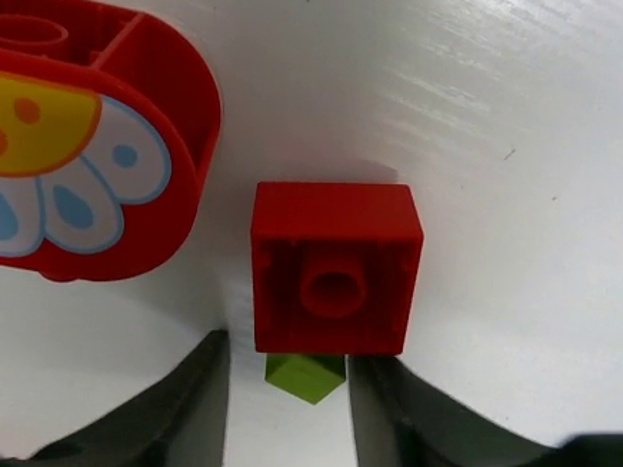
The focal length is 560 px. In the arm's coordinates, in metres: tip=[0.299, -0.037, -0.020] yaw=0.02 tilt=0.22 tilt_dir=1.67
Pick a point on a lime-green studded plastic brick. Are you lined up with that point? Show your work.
Lime-green studded plastic brick: pixel (309, 379)
Where the gripper would land: (288, 339)
Offset right in the picture ≈ 0.006 m
Offset up in the picture ≈ -0.002 m
Picture right, in the arm's axes = (cos(yaw), sin(yaw)) = (cos(0.02), sin(0.02)) = (1.000, 0.020)
Picture up, in the arm's axes = (-sin(yaw), cos(yaw)) = (-0.020, 1.000)
Move = offset right · picture right + offset up · picture up = 0.006 · (1.000, 0.020) + (-0.002) · (-0.020, 1.000) = (0.006, -0.002) m
Target = tip + move = (0.299, -0.037) + (0.006, -0.002) = (0.305, -0.039) m
Length of the move = √(0.006² + (-0.002)²) = 0.006 m
Lined up (within 0.02 m)? 0.006 < 0.02, so yes
